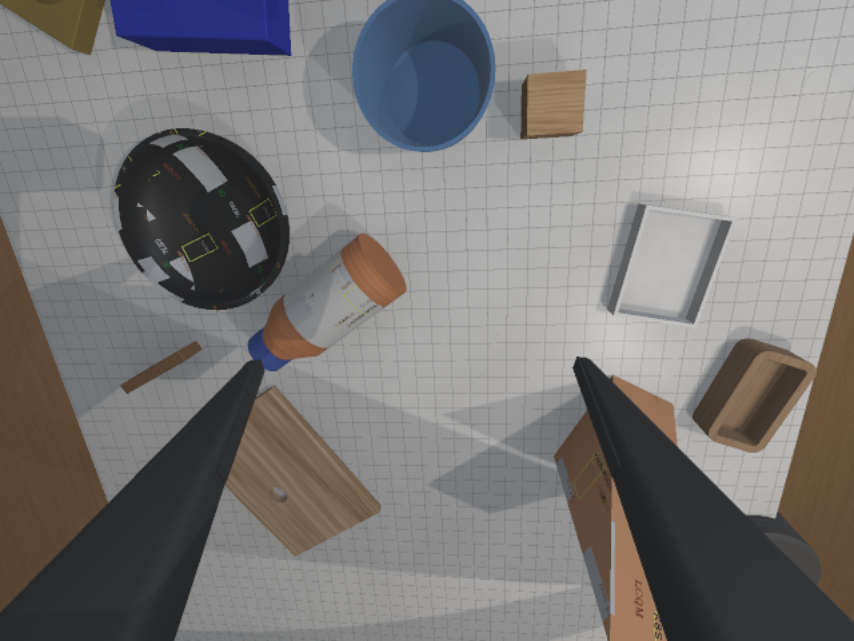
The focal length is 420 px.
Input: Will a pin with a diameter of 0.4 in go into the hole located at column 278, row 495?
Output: yes
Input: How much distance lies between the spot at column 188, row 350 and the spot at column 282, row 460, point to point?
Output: 4.5 in
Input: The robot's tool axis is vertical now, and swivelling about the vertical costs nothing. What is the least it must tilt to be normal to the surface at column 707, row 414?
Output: 90 deg
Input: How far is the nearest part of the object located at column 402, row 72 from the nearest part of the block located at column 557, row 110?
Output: 0.8 in
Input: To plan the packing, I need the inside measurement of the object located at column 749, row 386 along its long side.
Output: 2.4 in
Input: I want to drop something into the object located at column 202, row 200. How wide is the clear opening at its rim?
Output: 4.1 in
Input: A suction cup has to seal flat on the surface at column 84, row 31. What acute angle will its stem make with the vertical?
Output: 90 deg
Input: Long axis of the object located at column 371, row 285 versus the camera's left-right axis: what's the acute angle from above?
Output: 37 deg
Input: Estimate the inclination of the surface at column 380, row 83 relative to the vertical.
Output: 6 deg
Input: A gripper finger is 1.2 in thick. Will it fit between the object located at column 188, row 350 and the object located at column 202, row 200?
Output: yes
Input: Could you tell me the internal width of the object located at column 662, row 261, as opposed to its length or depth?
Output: 1.9 in
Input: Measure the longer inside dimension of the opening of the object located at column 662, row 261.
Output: 2.6 in
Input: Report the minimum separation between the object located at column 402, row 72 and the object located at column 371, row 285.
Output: 2.3 in
